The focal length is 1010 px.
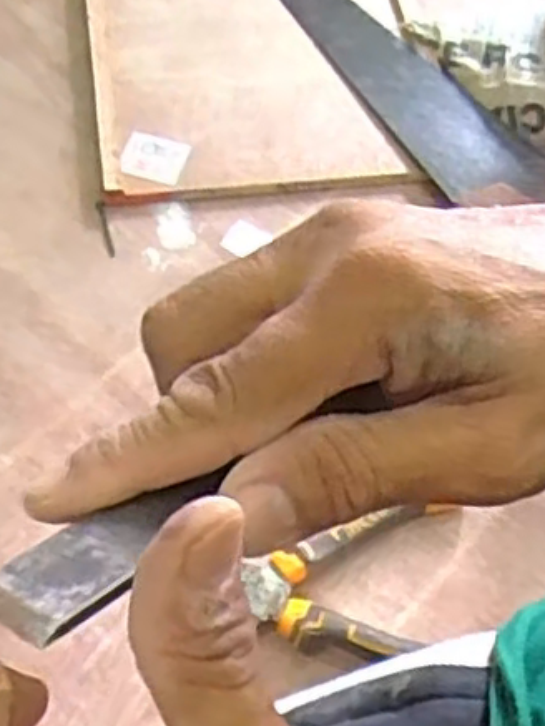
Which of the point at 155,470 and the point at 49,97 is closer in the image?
the point at 155,470

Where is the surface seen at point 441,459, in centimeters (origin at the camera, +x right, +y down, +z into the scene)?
(3.9, 2.2, 23.3)

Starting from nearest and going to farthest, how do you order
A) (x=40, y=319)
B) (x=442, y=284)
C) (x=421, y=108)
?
(x=442, y=284), (x=40, y=319), (x=421, y=108)

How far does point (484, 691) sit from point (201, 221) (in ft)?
1.377

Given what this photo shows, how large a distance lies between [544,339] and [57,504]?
118 mm

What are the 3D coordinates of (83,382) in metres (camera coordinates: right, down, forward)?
(-0.123, 0.013, 0.668)

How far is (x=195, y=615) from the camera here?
0.204m

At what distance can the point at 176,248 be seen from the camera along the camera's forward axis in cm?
73.3

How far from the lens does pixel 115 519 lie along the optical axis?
0.772 feet

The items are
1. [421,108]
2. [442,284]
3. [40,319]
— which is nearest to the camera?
[442,284]

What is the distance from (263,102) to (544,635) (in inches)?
19.62

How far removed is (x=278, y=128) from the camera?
0.787 metres

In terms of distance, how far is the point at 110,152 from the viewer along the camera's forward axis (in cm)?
75.5

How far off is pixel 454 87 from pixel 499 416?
0.633 meters

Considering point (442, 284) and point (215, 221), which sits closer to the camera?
point (442, 284)

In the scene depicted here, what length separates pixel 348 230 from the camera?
9.88 inches

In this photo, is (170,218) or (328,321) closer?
(328,321)

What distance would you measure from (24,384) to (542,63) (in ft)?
1.534

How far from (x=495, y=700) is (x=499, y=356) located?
23.6 centimetres

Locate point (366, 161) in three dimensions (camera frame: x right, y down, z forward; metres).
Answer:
(0.073, -0.156, 0.777)

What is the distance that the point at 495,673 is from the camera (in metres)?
0.427

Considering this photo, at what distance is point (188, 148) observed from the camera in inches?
30.29

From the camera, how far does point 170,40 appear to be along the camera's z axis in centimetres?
81.7
